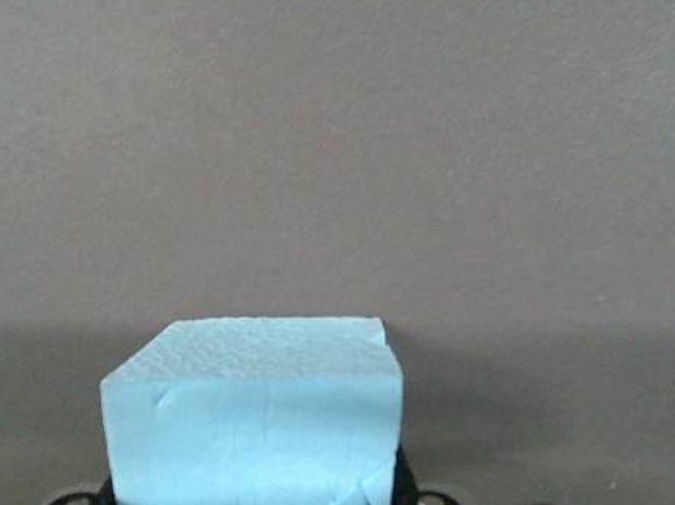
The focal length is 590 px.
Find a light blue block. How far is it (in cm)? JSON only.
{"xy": [253, 429], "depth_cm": 11.4}
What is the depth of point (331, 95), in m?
0.162
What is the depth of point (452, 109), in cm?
15.9
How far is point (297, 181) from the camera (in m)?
0.164
